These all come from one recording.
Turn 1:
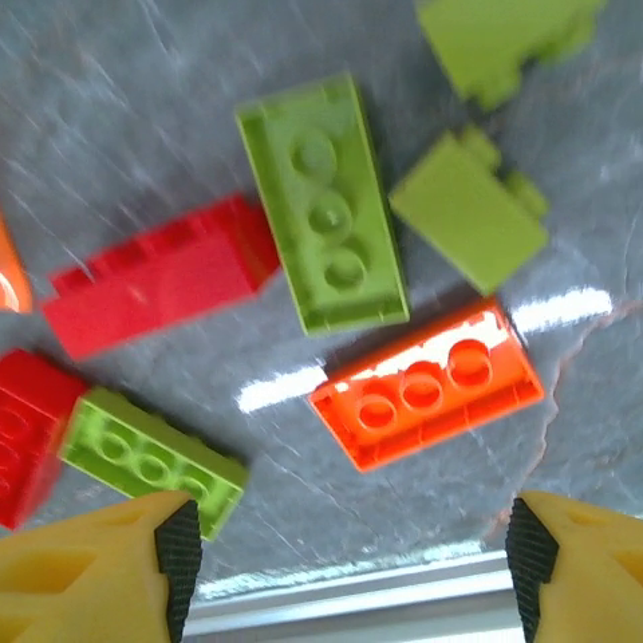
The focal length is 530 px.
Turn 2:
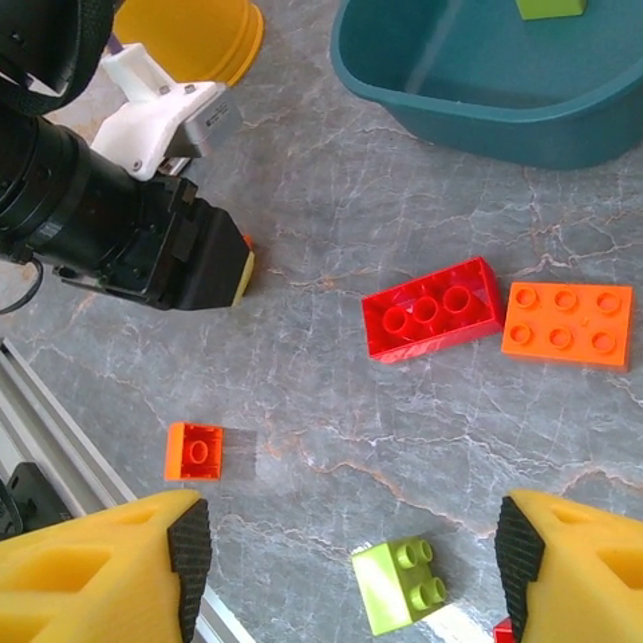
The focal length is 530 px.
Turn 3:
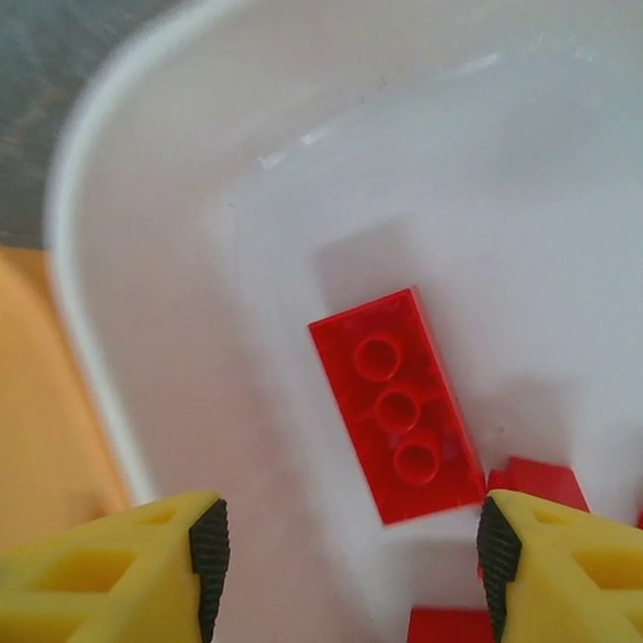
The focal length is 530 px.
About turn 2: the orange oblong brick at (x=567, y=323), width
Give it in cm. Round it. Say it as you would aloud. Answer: Three centimetres.
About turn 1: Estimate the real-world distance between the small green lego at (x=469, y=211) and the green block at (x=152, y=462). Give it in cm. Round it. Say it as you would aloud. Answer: Fifteen centimetres.
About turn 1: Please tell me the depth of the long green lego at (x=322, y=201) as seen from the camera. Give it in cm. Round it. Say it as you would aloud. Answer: Fourteen centimetres.
